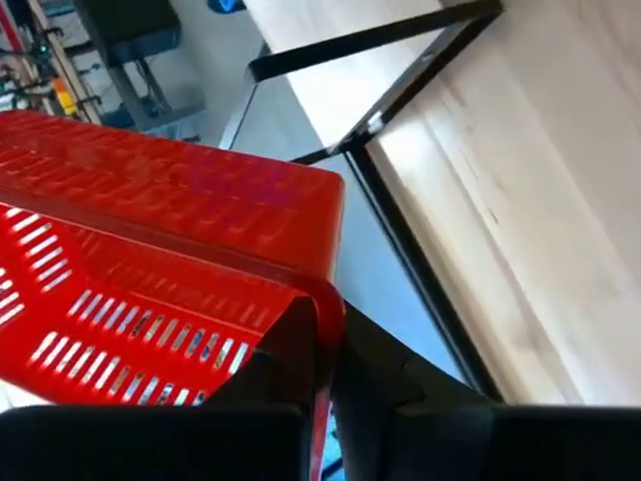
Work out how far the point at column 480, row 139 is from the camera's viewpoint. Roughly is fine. 34 centimeters
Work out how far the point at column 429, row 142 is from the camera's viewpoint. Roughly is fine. 38 centimeters
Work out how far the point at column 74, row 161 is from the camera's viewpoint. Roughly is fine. 12 centimeters
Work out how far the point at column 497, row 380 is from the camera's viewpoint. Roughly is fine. 45 centimeters
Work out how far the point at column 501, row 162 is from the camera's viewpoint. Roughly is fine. 33 centimeters
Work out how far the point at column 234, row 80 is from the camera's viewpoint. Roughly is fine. 284 centimeters
